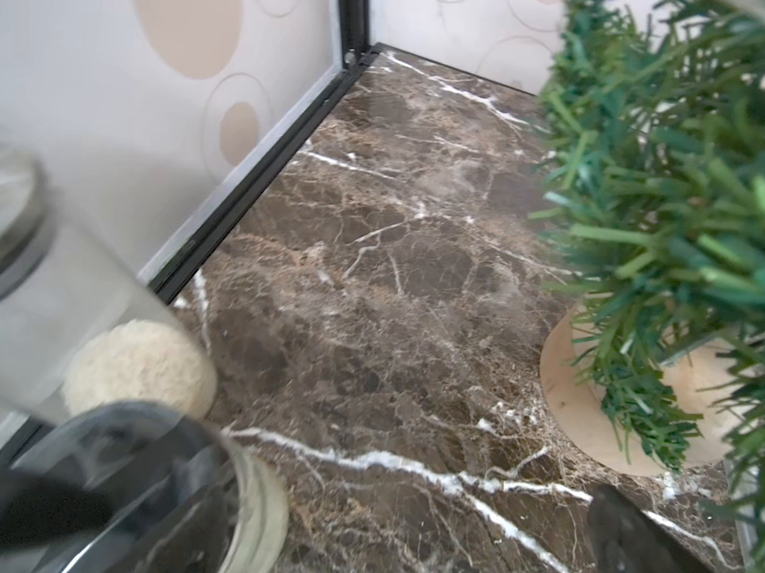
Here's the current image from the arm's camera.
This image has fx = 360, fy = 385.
Q: Pushing the black-handled scoop at (5, 509) from its left side in the image, would it travel toward the middle or the edge of the photo?
A: the middle
Q: A scan reads the image's pixels row by row starting from the bottom. Which does it reach first, the jar at (8, 286) or the black-handled scoop at (5, 509)?
A: the black-handled scoop
Q: For someone looking through this camera's viewfinder, is the black-handled scoop at (5, 509) on their left or right?
A: left
